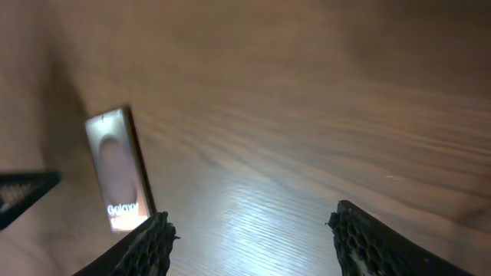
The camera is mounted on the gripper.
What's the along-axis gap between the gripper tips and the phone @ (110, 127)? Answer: To be level with the phone @ (110, 127), the gripper must still advance 236 mm.
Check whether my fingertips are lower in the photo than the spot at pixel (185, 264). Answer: No.
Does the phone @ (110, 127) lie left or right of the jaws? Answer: To center on the phone @ (110, 127), the arm must translate left.
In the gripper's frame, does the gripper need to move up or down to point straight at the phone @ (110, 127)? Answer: In the end effector's frame, pointing straight at the phone @ (110, 127) requires the gripper to move down.
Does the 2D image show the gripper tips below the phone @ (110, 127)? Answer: Yes.
